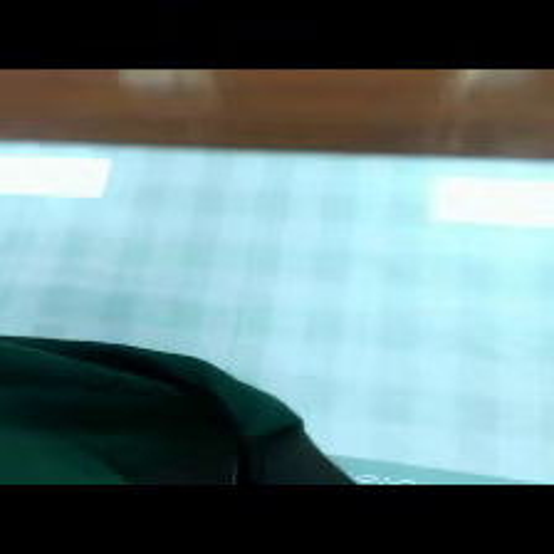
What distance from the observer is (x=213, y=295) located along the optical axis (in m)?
0.644

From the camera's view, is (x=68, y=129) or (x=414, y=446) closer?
(x=414, y=446)

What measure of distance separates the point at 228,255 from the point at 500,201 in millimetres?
314

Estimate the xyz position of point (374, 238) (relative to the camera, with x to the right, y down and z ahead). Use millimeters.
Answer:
(153, -79, 646)

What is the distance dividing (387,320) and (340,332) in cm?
5.2

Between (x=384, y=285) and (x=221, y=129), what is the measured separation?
0.973ft

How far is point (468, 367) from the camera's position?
0.572m

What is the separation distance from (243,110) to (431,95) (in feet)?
0.755

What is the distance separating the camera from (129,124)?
0.754 metres

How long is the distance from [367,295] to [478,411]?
162mm

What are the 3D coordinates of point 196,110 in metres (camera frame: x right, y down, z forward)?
(-0.057, -0.257, 0.735)

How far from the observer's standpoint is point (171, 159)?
2.386 feet

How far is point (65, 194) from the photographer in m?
0.727

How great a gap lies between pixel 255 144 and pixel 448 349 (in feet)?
1.132

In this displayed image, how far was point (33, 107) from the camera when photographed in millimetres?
775

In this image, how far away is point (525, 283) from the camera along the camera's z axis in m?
0.601

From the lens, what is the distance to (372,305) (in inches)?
24.15

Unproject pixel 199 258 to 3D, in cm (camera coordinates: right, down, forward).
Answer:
(-4.9, -5.8, 66.5)

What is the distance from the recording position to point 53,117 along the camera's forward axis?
2.540ft
